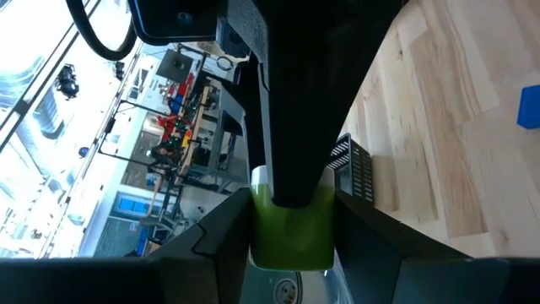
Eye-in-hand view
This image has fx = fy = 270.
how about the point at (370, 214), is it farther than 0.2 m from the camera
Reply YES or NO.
NO
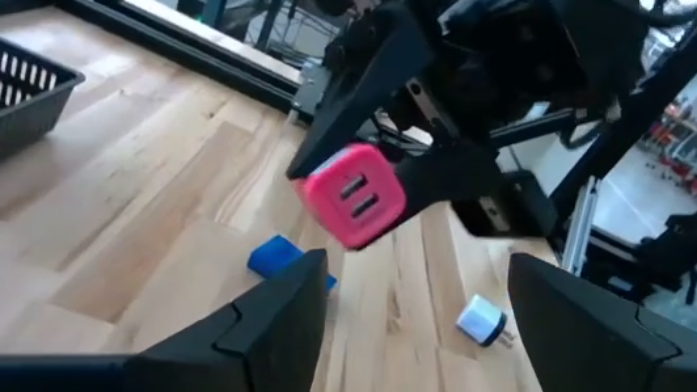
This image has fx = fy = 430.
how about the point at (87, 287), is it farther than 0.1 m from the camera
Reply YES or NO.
YES
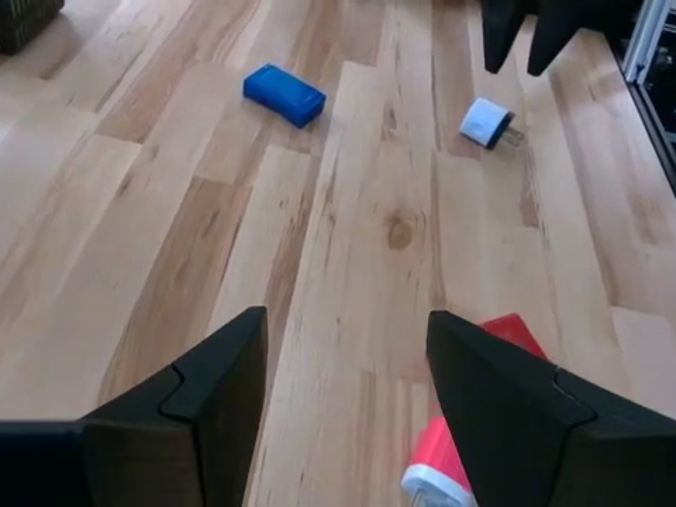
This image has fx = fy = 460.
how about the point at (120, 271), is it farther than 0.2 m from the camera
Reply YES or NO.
YES
